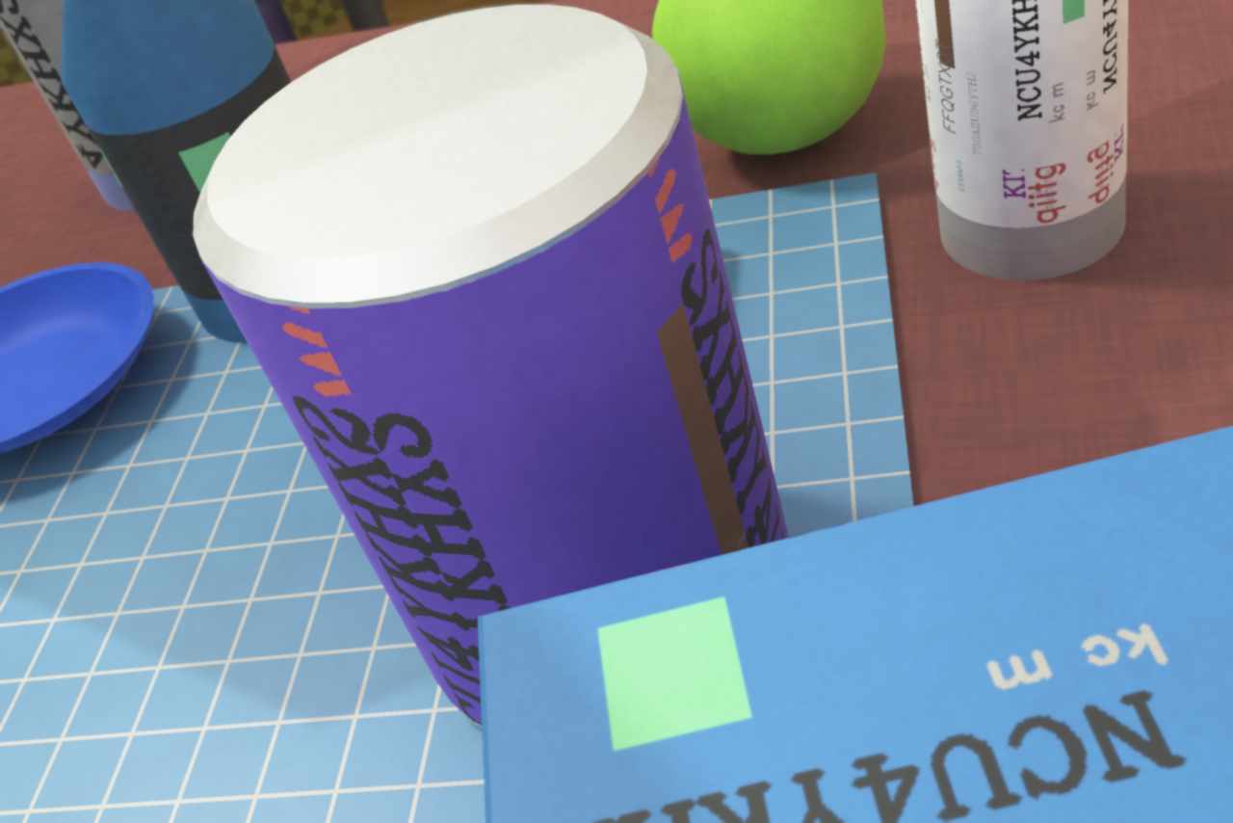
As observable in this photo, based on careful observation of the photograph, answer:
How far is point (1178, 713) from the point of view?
112mm

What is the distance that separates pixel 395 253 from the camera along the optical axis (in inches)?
6.55

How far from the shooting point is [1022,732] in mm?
114

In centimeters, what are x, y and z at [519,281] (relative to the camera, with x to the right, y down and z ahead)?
(-1.2, -1.6, 16.8)

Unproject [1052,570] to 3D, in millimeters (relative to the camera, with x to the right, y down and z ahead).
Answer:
(41, 15, 126)

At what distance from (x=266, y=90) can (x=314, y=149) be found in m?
0.15

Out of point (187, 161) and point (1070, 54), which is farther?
point (187, 161)

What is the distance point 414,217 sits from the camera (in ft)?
0.56

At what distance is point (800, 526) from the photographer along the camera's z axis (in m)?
0.26

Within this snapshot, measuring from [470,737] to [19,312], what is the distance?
8.74 inches

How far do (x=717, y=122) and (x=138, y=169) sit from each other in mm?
146

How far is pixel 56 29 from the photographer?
396 mm

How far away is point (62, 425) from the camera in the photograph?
34.0cm

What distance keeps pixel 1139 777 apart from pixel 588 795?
4.7 cm

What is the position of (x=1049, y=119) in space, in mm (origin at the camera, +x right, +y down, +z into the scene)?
(90, -61, 277)

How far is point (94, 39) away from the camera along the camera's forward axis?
1.014ft

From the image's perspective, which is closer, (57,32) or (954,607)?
(954,607)

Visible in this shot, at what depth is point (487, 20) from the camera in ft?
0.69

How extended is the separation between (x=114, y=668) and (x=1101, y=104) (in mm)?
241

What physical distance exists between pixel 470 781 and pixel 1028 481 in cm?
13.8

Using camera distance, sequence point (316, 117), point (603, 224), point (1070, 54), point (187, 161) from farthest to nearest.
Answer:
point (187, 161) → point (1070, 54) → point (316, 117) → point (603, 224)

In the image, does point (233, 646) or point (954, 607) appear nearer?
point (954, 607)

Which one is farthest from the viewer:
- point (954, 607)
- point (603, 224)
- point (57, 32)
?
point (57, 32)
